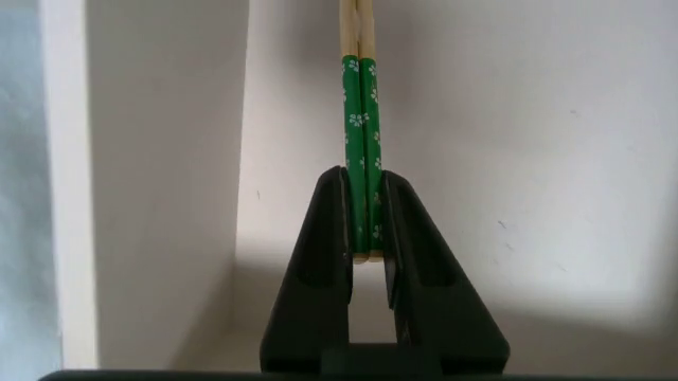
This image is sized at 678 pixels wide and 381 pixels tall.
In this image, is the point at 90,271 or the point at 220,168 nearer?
the point at 90,271

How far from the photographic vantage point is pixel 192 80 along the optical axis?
0.18m

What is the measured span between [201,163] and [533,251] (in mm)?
232

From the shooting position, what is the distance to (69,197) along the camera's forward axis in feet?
0.42

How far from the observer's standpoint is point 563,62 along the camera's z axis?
0.731 feet

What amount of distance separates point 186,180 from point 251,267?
11.2 centimetres

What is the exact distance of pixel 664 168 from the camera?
0.23 m

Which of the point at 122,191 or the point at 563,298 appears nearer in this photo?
the point at 122,191

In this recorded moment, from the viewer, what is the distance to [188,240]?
202 millimetres

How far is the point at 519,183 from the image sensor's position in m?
0.24

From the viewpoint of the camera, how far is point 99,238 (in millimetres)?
135

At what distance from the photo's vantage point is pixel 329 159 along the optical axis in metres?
0.26

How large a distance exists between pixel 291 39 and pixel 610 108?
216 mm

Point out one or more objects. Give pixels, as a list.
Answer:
- chopsticks (360,116)

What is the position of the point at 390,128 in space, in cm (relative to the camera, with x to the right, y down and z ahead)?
(3.7, -4.4, 24.6)

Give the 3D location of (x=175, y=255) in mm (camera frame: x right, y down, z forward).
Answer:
(-90, 36, 190)

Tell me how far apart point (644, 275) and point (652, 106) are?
0.378ft
